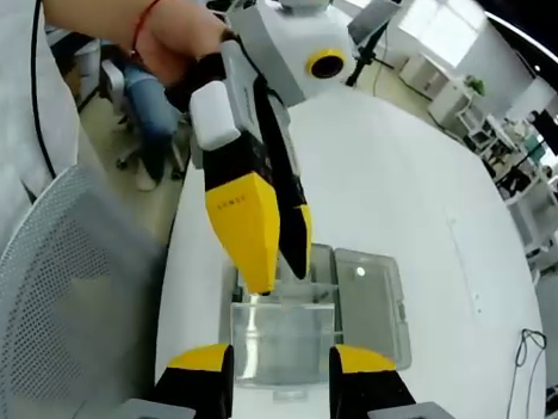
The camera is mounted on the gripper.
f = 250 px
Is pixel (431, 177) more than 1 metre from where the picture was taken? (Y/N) N
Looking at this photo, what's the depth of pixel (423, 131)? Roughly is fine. 0.77 metres
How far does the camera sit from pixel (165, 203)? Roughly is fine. 1.14 metres
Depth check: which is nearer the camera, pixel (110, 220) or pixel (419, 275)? pixel (110, 220)
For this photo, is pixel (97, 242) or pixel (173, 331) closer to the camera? pixel (97, 242)
